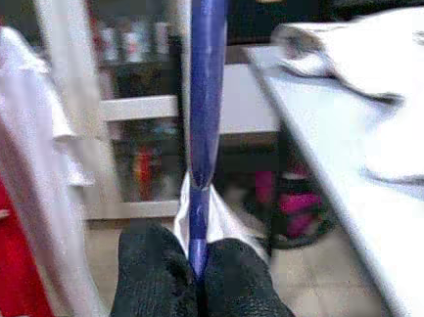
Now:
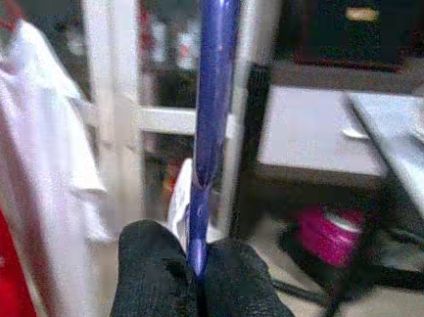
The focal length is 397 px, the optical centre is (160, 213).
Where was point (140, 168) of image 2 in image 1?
[110, 155]
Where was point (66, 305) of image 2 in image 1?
[61, 253]
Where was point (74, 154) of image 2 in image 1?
[50, 115]
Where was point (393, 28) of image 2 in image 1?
[296, 5]
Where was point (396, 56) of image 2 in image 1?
hidden
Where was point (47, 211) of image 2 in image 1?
[35, 172]
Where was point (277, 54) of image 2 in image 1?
hidden
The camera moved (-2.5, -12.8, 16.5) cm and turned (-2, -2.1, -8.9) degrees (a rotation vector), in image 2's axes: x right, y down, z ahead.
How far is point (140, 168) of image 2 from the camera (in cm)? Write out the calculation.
Same point in image 1: (110, 155)
Lens distortion: small
With the camera's turn undone = (110, 155) rotated by (2, 2.1, 8.9) degrees = (135, 135)
Shift in y = 135 - 168 = -33 px
Pixels from centre = 135 - 213 = -78 px
Depth = (focal length * move down - pixels from centre * move ahead) / shift = (397 * (-12.8) - (-78) * 16.5) / (-33) = (-5081.6 - (-1287)) / (-33) = -3794.6 / (-33) = 115.0 cm
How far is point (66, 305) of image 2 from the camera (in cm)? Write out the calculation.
Same point in image 1: (61, 253)
Lens distortion: small
With the camera's turn undone = (61, 253) rotated by (2, 2.1, 8.9) degrees = (73, 224)
Shift in y = 224 - 305 = -81 px
Pixels from centre = 224 - 213 = 11 px
Depth = (focal length * move down - pixels from centre * move ahead) / shift = (397 * (-12.8) - 11 * 16.5) / (-81) = (-5081.6 - 181.5) / (-81) = -5263.1 / (-81) = 65.0 cm
